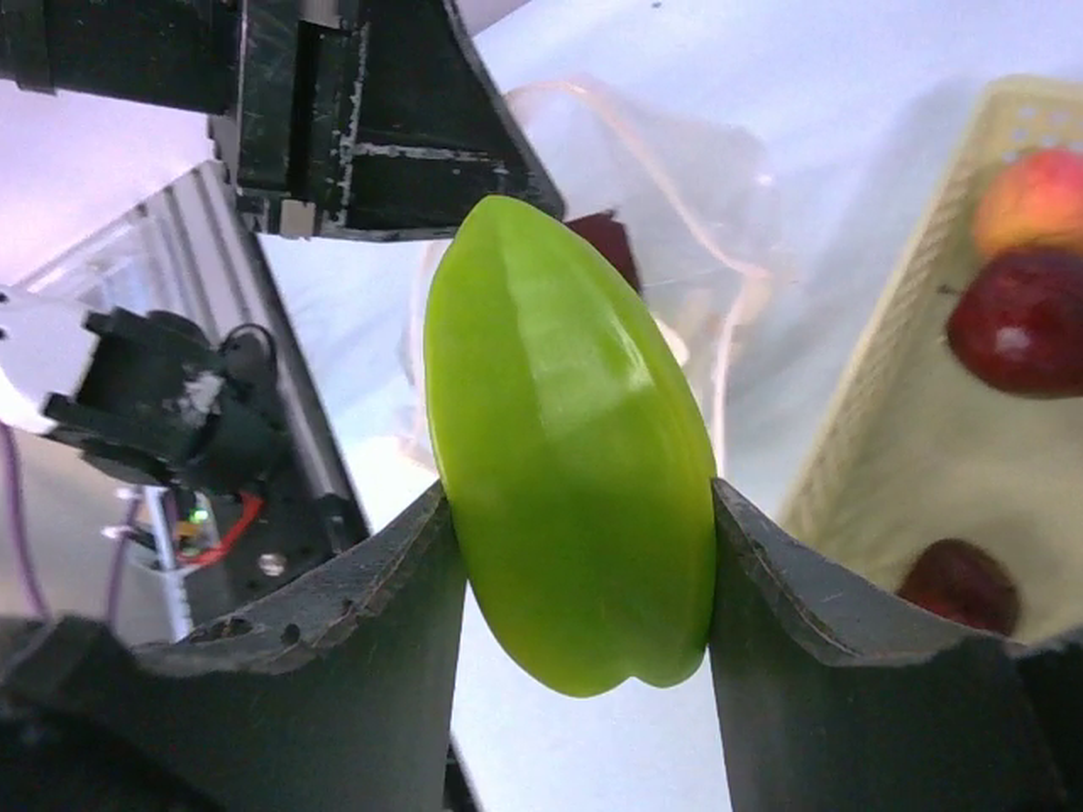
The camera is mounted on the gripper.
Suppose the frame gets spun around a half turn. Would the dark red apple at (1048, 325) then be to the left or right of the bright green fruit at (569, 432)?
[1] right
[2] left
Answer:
[2]
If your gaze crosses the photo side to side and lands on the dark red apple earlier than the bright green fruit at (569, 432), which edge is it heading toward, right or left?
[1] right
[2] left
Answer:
[2]
